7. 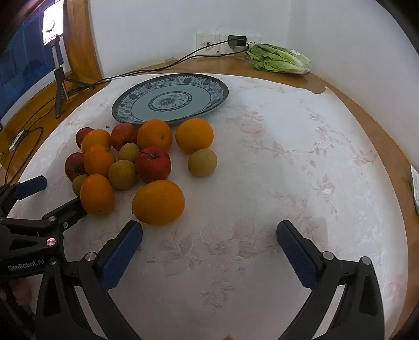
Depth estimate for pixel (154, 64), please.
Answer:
42.3 cm.
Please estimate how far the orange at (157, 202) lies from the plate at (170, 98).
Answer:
19.1 cm.
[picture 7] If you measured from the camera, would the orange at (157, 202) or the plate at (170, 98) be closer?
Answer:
The orange.
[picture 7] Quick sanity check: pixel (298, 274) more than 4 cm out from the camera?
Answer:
Yes.
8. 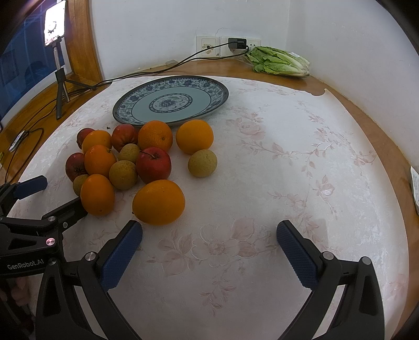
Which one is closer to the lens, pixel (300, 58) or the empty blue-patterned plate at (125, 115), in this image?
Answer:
The empty blue-patterned plate at (125, 115).
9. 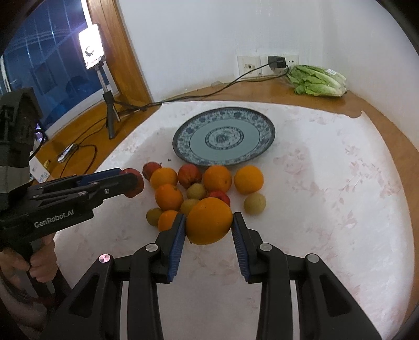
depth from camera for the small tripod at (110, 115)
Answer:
40.4 cm.
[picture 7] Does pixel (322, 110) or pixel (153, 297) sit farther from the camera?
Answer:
Pixel (322, 110).
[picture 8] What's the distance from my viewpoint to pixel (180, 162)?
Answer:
15.2 cm.
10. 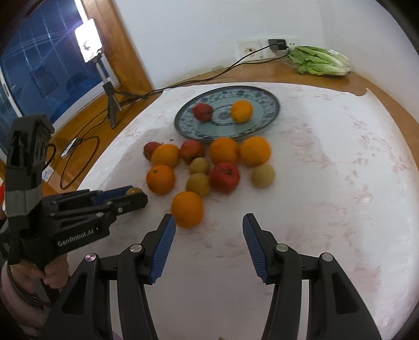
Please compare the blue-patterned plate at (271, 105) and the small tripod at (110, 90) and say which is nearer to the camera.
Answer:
The blue-patterned plate.
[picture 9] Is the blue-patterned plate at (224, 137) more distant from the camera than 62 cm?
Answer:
No.
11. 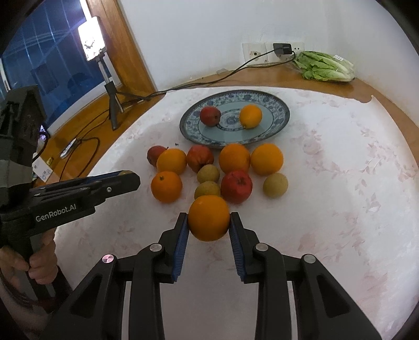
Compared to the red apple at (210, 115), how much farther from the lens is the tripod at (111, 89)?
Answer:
14.3 cm.
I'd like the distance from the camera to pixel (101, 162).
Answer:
28.0 cm.
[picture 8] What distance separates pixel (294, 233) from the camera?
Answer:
8.6 cm.
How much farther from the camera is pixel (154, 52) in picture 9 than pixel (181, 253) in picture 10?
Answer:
24.9 cm.
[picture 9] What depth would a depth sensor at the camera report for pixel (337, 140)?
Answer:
21.9 cm.
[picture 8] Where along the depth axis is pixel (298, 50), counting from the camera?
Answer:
44.4 cm.
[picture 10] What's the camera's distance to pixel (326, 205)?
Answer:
12.9 cm.
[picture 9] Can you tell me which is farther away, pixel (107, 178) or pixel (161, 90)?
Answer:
Pixel (161, 90).
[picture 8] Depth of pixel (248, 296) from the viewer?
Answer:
8.2 cm.
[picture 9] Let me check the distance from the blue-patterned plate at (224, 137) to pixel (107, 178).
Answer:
20.2 cm.
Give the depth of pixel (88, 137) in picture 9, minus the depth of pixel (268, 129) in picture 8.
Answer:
30.8 cm.
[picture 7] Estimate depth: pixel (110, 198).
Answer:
10.8 cm.
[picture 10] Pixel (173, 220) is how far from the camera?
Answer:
11.1 cm.
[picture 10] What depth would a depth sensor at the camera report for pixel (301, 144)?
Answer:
18.3 cm.
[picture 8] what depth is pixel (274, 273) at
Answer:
9.1 cm.
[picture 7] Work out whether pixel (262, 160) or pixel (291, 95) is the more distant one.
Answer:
Pixel (291, 95).
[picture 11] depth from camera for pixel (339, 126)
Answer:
18.7 cm.
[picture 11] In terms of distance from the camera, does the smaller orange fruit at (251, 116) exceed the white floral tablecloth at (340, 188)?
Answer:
Yes.
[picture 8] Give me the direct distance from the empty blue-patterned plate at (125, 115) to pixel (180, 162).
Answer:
12.7 cm.
